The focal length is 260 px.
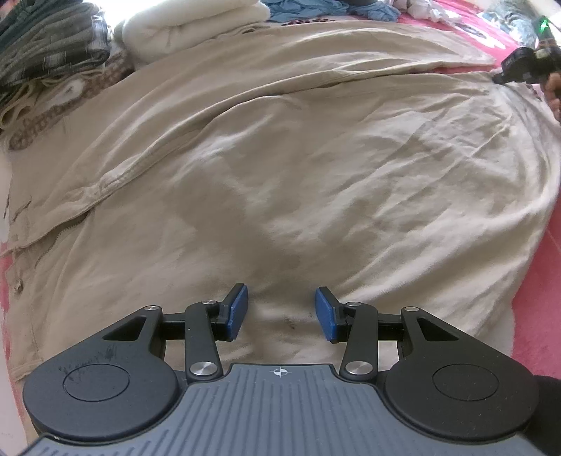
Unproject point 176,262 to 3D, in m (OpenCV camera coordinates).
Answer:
(-0.066, 0.020, 0.156)

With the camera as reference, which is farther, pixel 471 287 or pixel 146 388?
pixel 471 287

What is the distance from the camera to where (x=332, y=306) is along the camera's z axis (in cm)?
10.7

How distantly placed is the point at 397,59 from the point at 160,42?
315 millimetres

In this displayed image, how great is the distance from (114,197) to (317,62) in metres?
0.26

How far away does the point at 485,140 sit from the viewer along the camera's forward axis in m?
0.20

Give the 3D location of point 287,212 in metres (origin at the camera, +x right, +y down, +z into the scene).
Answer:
(0.004, -0.012, 0.167)

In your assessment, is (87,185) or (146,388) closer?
(146,388)

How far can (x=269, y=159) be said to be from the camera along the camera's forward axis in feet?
0.58

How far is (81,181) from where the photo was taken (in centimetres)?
17.7

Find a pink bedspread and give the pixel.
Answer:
(536, 315)

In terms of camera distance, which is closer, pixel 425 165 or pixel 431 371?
pixel 431 371

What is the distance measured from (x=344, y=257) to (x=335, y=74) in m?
0.19

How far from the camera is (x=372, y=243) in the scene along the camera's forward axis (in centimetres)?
15.9

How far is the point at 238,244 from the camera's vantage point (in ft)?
0.52

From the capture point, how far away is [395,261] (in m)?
0.15

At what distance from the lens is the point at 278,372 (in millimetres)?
61

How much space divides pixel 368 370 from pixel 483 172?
0.22m
